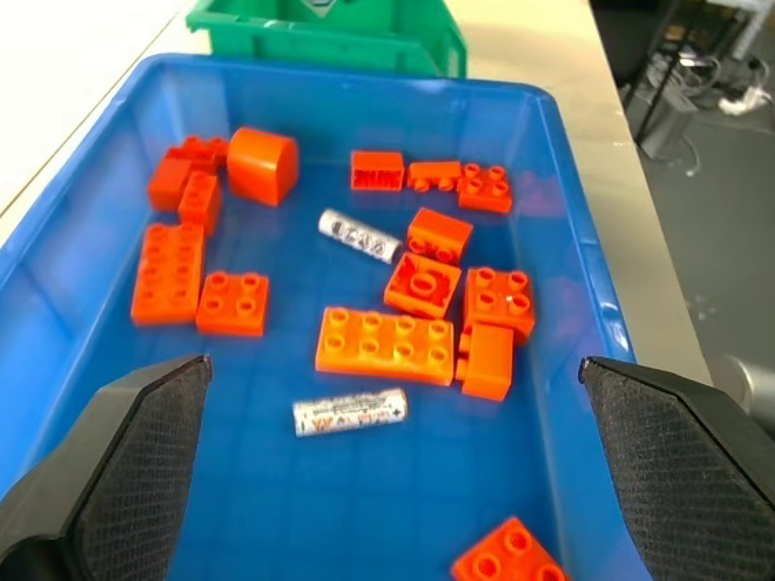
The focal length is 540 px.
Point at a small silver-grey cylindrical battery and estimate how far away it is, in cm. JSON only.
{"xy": [336, 226], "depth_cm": 28.3}
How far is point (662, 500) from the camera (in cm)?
7.6
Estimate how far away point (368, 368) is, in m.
0.234
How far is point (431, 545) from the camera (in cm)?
19.5
